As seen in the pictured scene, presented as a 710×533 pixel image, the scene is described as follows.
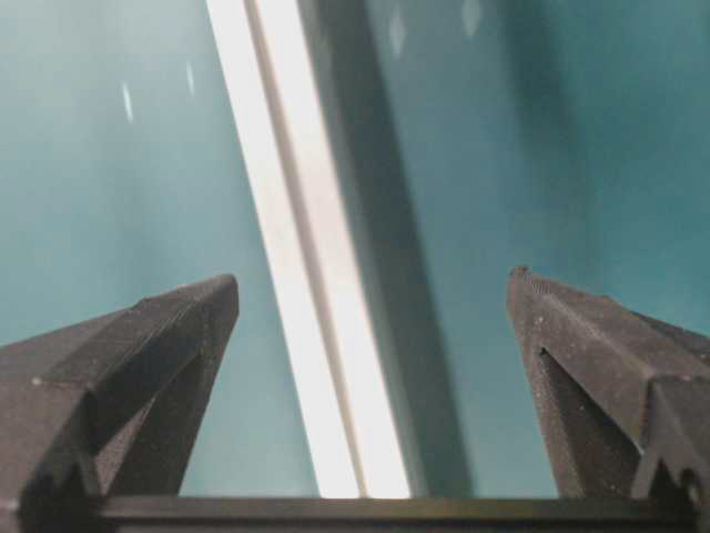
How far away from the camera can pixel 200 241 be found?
0.31 metres

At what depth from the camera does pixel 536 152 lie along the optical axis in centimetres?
29.5

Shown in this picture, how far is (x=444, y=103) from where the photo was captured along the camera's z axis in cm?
29.5

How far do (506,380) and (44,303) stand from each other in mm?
204

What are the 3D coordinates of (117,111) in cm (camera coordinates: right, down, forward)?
(-10.1, -7.1, 31.2)

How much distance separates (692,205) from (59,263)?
0.27m

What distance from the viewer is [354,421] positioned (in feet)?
0.89

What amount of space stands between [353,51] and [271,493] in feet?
0.63

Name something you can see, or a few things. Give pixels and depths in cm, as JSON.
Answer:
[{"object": "rail", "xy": [323, 366], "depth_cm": 26.9}]

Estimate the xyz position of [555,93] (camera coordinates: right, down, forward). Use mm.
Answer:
(82, -73, 287)

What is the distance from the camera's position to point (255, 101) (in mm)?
277

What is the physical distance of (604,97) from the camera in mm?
283

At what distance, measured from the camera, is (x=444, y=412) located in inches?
12.10

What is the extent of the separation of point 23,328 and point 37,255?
0.107 feet

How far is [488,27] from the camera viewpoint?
0.943 feet
